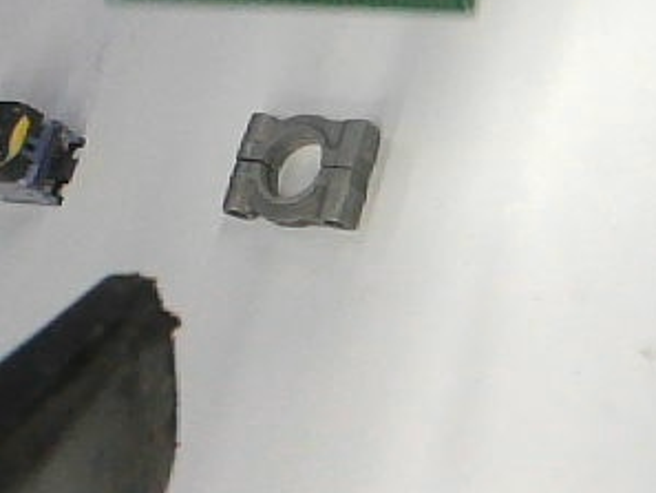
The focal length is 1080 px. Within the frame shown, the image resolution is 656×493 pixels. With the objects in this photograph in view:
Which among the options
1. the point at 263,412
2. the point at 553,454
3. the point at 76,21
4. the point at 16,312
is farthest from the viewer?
the point at 76,21

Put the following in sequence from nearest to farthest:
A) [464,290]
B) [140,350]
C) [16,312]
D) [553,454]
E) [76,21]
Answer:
[140,350]
[553,454]
[464,290]
[16,312]
[76,21]

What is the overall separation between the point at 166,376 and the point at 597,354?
0.222 metres

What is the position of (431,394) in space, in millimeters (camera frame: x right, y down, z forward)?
(32, 45, 339)

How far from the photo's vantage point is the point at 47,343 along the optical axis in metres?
0.103

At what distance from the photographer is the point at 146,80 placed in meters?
0.447

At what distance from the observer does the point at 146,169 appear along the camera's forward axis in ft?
1.410

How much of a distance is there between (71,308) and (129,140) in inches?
13.26

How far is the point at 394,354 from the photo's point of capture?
0.350m

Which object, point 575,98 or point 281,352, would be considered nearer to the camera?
point 575,98

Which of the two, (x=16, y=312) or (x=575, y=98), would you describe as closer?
(x=575, y=98)

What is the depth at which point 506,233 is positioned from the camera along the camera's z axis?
34.4 centimetres

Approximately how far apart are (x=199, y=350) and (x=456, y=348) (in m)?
0.096

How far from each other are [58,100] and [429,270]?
0.199 metres

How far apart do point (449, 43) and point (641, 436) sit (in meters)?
0.152

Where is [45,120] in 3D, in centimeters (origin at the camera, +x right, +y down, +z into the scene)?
(-11.1, -5.0, 43.6)

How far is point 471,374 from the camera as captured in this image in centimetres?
33.4

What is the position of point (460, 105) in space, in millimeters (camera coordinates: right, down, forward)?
(45, -48, 369)

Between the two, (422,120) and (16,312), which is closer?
(422,120)

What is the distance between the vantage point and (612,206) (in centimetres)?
32.9

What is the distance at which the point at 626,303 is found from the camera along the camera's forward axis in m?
0.317

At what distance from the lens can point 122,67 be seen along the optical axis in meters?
0.456

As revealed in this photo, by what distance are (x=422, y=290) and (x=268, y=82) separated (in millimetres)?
113
